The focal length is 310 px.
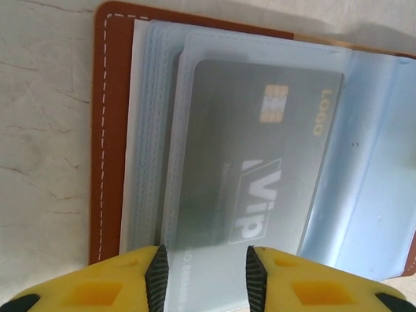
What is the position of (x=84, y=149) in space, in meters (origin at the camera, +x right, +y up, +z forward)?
(-0.034, 0.002, 0.085)

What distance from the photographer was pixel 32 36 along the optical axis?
0.070 metres

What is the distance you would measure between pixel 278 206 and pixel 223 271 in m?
0.030

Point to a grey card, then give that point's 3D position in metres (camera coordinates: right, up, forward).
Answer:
[255, 161], at (0.015, -0.002, 0.098)

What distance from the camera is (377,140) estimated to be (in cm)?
11.2

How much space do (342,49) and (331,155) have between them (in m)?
0.037

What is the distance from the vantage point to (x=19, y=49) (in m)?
0.070

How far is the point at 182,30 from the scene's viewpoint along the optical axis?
0.248 feet

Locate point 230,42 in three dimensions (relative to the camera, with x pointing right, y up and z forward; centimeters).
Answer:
(0.6, 3.0, 8.0)

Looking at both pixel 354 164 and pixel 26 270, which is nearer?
pixel 26 270

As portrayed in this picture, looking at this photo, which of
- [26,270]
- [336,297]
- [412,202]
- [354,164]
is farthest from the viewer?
[412,202]

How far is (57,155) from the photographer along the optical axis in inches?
3.25

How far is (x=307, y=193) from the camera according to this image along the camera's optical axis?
0.372 ft

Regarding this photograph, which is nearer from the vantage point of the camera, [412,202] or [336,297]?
[336,297]

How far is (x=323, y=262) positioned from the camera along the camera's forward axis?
0.125 metres

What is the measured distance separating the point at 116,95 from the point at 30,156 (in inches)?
1.08

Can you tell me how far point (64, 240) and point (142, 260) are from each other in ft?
0.097

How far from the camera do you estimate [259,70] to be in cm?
8.5
